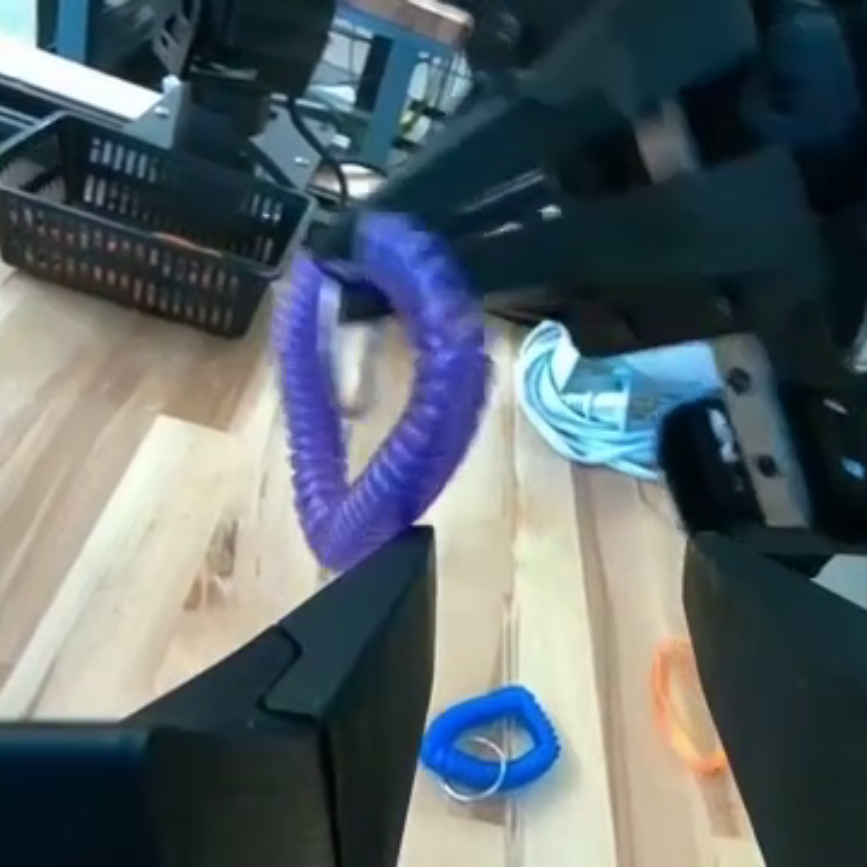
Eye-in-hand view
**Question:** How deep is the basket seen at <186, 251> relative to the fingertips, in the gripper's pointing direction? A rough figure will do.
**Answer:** 31 centimeters

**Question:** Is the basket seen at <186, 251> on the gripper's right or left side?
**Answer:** Left

